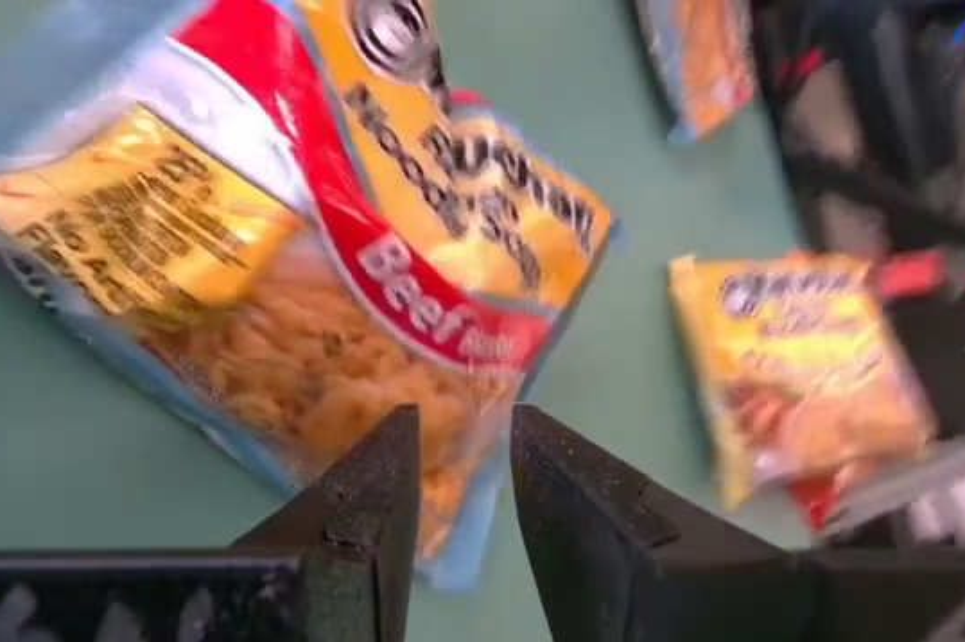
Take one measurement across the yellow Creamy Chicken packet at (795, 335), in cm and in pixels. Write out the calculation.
Actual size ~ 10.8 cm
Endpoints: (777, 261), (830, 469)
Size in the image = sqrt((830 - 777)**2 + (469 - 261)**2) = 215 px
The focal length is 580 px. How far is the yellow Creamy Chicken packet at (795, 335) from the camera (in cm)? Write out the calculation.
Depth = focal length * actual size / size in the image = 580 * 10.8 / 215 = 29.1 cm
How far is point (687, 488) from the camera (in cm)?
27.0
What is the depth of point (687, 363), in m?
0.290
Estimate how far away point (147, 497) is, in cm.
10.9
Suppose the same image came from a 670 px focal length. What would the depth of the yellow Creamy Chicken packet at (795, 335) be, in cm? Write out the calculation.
Depth = focal length * actual size / size in the image = 670 * 10.8 / 215 = 33.7 cm
